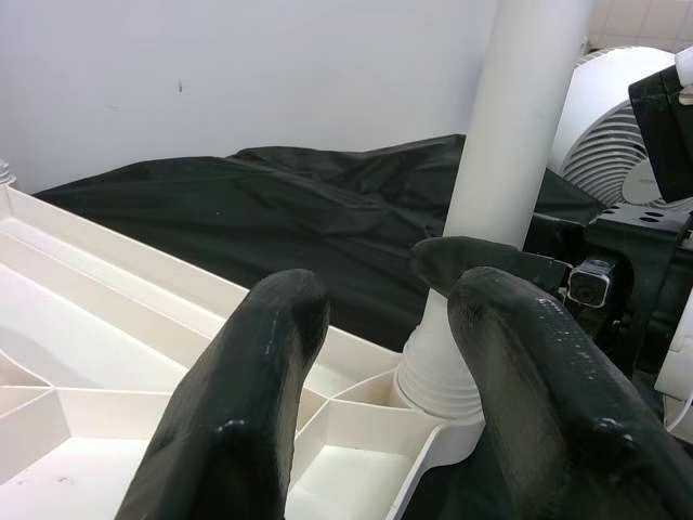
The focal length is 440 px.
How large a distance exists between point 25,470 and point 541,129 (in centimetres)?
27.3

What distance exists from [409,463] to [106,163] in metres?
0.520

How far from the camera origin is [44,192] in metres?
0.476

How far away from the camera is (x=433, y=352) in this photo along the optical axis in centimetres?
21.6

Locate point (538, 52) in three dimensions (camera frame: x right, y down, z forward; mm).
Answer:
(67, -74, 156)

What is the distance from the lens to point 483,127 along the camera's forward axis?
6.88 inches

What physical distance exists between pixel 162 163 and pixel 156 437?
0.572 meters

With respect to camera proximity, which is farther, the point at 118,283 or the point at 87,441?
the point at 118,283

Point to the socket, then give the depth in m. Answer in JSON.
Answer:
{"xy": [440, 379], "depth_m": 0.217}

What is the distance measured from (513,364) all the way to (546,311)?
1.0 centimetres

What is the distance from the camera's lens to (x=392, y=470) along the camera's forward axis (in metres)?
0.212

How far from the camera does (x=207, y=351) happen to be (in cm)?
6.9

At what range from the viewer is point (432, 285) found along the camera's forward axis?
8.40 inches

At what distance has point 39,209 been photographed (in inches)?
15.09

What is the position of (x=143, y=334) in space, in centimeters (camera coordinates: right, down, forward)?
(-13.8, 5.0, 28.8)

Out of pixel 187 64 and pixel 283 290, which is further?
pixel 187 64

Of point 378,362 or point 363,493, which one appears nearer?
point 363,493

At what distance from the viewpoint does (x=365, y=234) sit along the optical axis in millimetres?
460
